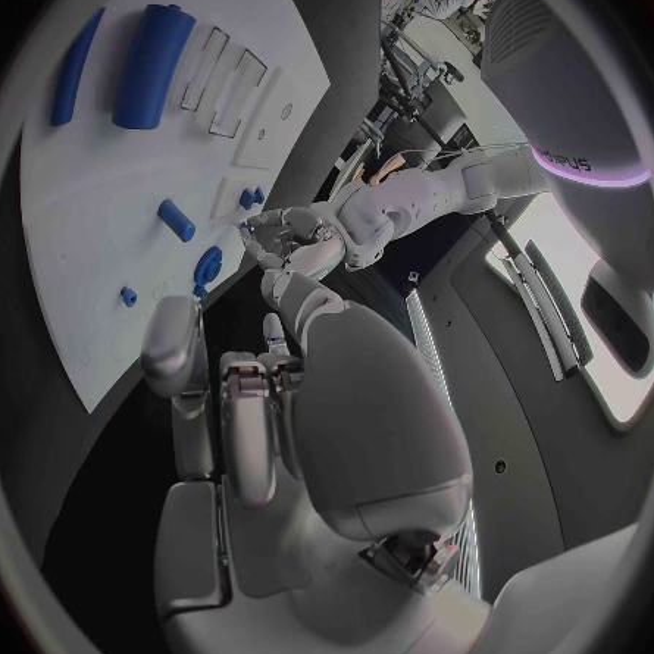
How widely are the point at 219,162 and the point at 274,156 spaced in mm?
126

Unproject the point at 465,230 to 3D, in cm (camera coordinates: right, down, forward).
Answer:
(205.7, -116.7, 239.3)

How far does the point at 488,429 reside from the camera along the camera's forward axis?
1.145m

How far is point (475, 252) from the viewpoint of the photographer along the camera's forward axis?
6.831 ft

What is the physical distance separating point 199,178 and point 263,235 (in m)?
0.305

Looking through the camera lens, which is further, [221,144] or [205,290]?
[205,290]

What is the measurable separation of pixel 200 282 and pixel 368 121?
1.561 meters

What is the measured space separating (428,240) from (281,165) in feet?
9.733

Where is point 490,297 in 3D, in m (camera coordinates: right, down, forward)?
(1.698, -0.255, 1.636)

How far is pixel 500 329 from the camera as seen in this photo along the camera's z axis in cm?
139.0

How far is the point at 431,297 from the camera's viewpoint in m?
2.617

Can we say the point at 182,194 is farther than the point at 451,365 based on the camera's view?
No

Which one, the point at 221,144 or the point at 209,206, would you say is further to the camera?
the point at 209,206

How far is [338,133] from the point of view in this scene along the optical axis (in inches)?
19.00

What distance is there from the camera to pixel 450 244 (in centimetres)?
257.9

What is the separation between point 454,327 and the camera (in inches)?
77.77

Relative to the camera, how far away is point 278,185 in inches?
15.50
